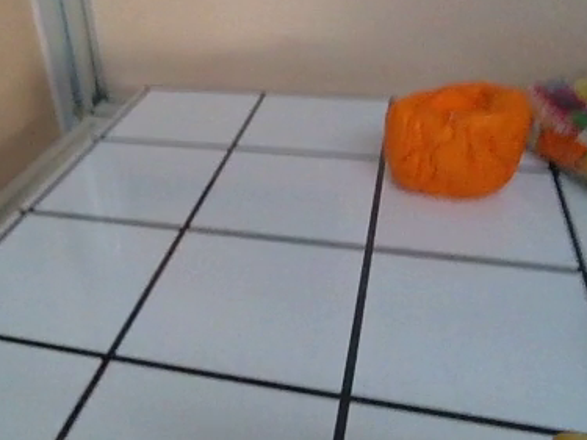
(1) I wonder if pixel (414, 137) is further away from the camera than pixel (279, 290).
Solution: Yes.
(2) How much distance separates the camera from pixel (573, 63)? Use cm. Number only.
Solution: 48.6
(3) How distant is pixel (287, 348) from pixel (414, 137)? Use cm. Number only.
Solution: 14.6
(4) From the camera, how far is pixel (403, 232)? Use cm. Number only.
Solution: 33.4
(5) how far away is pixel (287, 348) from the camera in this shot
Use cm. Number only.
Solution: 26.0
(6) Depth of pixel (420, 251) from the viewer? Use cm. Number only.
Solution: 31.9
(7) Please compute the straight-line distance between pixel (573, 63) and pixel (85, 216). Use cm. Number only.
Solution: 37.2
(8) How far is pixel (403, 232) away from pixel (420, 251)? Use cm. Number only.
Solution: 1.9
